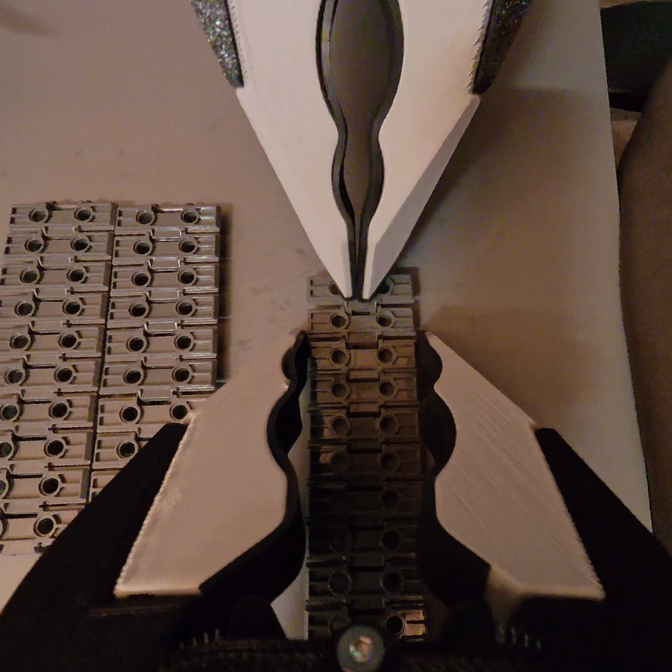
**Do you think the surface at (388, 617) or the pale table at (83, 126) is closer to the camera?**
The surface at (388, 617) is closer.

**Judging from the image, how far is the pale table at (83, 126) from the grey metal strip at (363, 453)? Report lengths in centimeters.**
Roughly 17.5 centimeters.

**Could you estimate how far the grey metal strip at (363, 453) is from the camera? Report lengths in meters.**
About 0.136 meters.

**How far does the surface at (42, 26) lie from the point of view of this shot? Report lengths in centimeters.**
Around 21.0 centimeters.

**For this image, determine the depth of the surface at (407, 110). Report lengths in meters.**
Close to 0.111 meters.

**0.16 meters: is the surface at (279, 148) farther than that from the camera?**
No.

